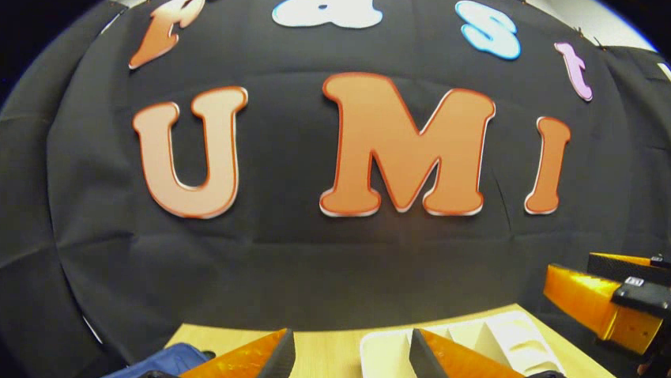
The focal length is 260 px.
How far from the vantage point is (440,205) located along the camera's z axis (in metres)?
0.506

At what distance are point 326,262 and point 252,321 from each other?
0.304m

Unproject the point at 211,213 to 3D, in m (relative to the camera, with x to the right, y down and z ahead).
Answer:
(-0.272, 0.052, 0.505)

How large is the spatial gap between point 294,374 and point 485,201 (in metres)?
0.652

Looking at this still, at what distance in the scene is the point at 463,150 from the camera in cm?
48.0

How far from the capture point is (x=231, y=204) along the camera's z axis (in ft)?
1.652

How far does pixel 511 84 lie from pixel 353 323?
31.89 inches

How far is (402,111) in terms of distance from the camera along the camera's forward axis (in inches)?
18.23

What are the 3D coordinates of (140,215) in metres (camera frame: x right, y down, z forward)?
(-0.496, 0.049, 0.501)

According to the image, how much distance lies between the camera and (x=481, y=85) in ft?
1.521

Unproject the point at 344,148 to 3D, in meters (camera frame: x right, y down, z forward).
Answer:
(0.017, -0.089, 0.477)

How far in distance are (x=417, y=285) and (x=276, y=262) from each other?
35.3 cm

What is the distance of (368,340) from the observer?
363 mm

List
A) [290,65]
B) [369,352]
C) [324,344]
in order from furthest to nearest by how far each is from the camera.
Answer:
[324,344], [290,65], [369,352]

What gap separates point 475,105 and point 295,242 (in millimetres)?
518

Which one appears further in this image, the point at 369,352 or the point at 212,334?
the point at 212,334

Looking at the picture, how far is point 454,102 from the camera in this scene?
463 millimetres

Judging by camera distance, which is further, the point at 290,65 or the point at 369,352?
the point at 290,65

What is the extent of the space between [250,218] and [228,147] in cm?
17.5

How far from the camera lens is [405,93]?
460 millimetres

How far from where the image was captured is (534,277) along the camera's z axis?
583mm

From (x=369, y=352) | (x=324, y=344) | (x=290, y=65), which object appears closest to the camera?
(x=369, y=352)
